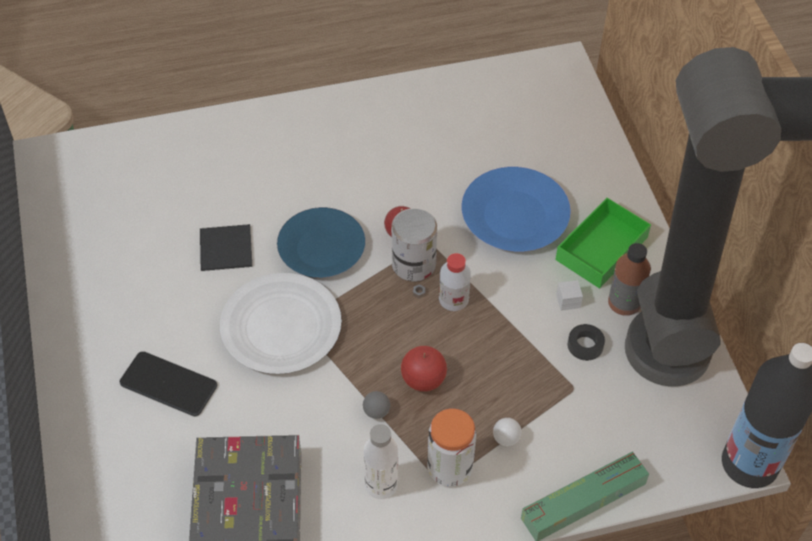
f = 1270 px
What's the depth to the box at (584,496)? ~1.86 m
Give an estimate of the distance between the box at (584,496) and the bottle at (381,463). ~0.31 m
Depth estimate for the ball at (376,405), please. ~1.95 m
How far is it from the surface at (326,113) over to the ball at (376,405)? ~0.65 m
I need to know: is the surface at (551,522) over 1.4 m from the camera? yes
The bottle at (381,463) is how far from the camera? ~1.81 m
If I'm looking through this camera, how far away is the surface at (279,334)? ~2.06 m
